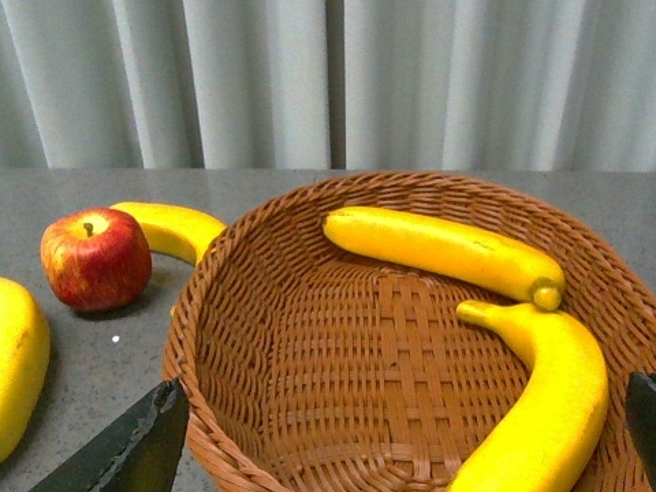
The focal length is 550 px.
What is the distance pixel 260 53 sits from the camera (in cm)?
62.3

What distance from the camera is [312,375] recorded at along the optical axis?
0.312m

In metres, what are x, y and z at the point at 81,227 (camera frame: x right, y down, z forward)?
(-0.170, -0.012, 0.380)

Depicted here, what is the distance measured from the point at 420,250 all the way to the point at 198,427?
0.221 m

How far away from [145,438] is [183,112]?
0.624m

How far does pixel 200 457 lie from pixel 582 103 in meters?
0.591

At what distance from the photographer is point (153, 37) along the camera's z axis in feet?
2.003

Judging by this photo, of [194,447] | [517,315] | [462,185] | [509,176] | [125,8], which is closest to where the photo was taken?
[194,447]

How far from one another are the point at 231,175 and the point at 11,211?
22.9cm

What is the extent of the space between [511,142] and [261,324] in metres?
0.440

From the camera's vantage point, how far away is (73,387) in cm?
32.7

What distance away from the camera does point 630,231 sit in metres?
0.491

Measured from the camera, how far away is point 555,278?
314 mm

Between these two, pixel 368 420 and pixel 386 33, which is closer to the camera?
pixel 368 420

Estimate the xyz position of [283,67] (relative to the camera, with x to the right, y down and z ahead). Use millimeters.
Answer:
(-49, -199, 616)

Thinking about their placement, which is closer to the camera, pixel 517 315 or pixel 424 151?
pixel 517 315

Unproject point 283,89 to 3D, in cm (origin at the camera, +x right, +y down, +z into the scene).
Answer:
(-5.0, -17.8, 62.9)

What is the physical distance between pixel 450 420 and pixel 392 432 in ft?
0.105

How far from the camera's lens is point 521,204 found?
0.392 metres

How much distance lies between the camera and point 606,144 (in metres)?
0.640

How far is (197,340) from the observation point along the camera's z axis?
268 millimetres

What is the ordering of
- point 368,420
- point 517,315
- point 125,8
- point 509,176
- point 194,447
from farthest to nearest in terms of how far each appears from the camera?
1. point 509,176
2. point 125,8
3. point 517,315
4. point 368,420
5. point 194,447

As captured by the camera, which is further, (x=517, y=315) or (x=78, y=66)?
(x=78, y=66)
